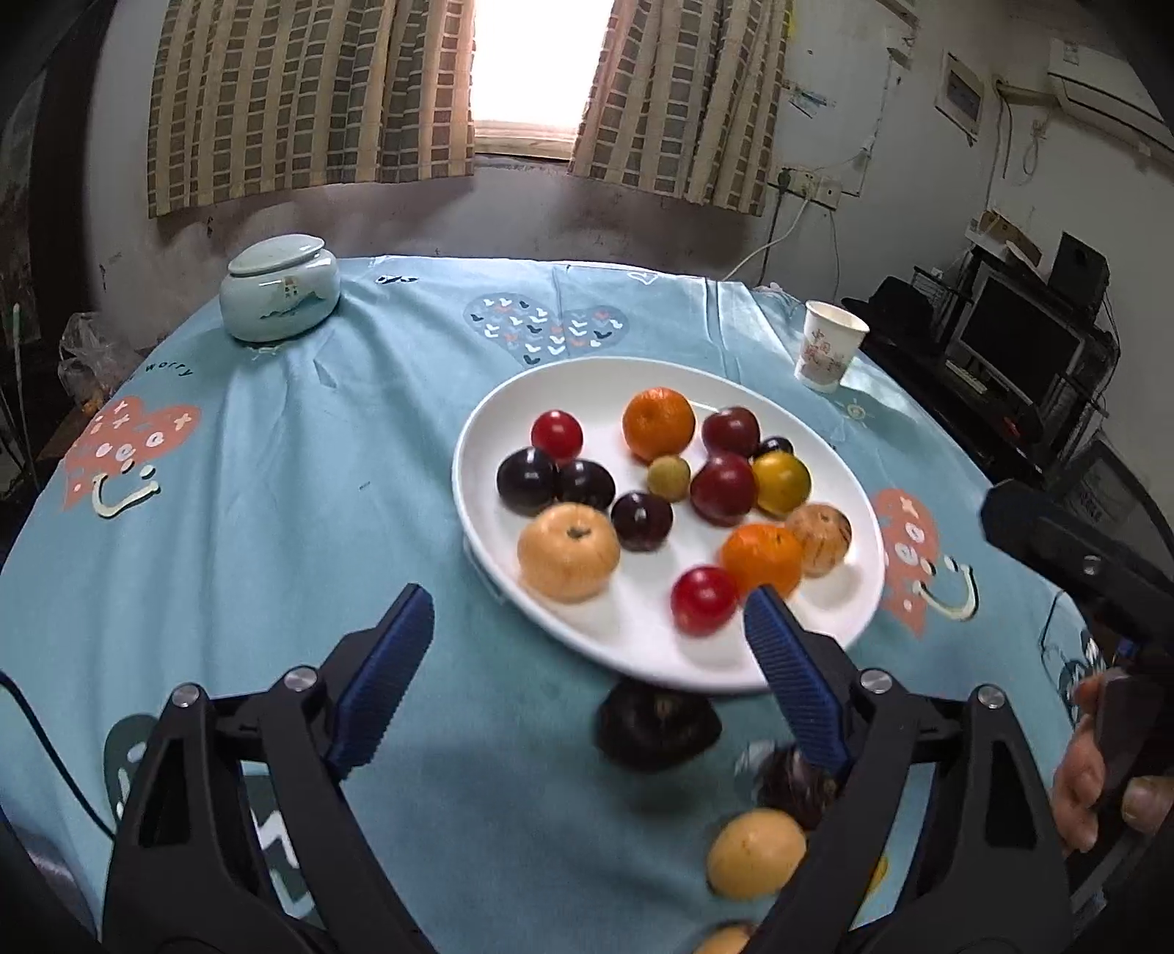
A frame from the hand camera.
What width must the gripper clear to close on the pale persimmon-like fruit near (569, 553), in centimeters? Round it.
5 cm.
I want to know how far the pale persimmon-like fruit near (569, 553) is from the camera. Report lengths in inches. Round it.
7 in.
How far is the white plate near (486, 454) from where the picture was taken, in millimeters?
247 mm.
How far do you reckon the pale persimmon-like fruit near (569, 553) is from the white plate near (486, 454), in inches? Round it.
3 in.
